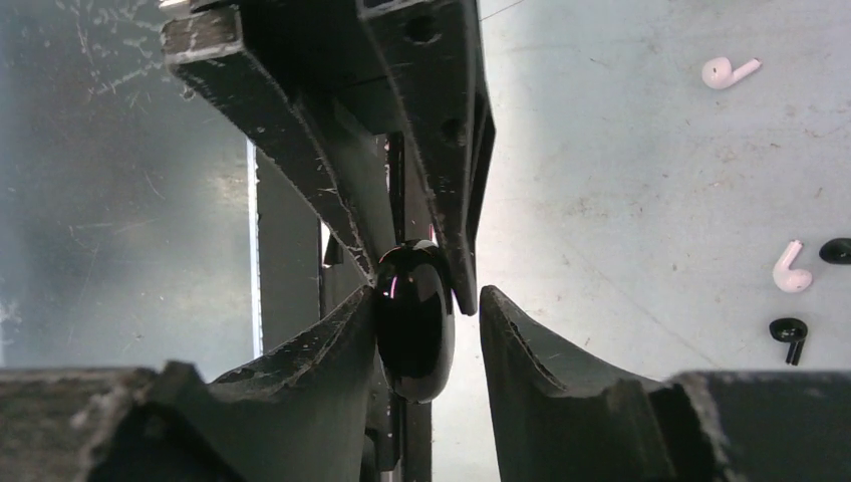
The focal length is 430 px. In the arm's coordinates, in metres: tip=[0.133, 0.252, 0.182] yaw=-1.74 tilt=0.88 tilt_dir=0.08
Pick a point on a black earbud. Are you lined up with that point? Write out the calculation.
Black earbud: at (414, 320)
Going straight down, the gripper lands at: (426, 293)
Error right in the image ≈ 0.001 m
Error up in the image ≈ -0.006 m
Image right, in the arm's axes = (cos(yaw), sin(yaw)) = (cos(-1.74), sin(-1.74)) = (-0.168, -0.986)
Image up, in the arm's axes = (-sin(yaw), cos(yaw)) = (0.986, -0.168)
Move = error right * image right + error up * image up = 0.001 * (-0.168, -0.986) + (-0.006) * (0.986, -0.168) = (-0.006, 0.000) m
New position = tip + move = (0.133, 0.252) + (-0.006, 0.000) = (0.127, 0.252) m
Distance to move = sqrt((-0.006)^2 + 0.000^2) = 0.006 m
Lined up (within 0.02 m)? 0.006 < 0.02, so yes
